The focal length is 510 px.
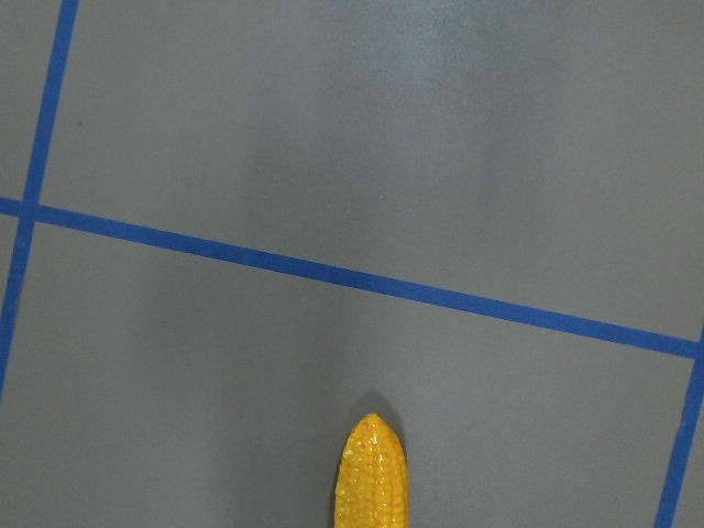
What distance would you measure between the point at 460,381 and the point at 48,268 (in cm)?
24.3

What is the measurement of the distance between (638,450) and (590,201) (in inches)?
5.58

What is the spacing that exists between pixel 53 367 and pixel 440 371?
222 mm

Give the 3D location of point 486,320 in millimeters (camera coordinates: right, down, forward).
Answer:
(75, 33, 283)

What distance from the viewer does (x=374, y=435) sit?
0.852 feet

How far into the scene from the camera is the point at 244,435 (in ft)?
0.953

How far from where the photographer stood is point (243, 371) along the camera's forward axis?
0.289m

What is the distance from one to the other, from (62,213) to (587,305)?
0.300 m

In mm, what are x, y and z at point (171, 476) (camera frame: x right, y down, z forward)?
(-105, 124, 293)

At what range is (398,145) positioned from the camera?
281 mm

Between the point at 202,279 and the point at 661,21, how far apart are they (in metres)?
0.289

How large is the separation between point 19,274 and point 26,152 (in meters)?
0.070

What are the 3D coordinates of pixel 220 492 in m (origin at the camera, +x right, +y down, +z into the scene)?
(-0.076, 0.133, 0.292)

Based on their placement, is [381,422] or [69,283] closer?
[381,422]

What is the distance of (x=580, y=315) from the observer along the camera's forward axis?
0.281m

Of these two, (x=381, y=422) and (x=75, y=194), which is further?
(x=75, y=194)

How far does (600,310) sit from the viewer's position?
0.281 meters

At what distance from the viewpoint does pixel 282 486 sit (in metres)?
0.291

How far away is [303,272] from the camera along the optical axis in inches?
11.25

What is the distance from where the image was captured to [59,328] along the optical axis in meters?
0.292
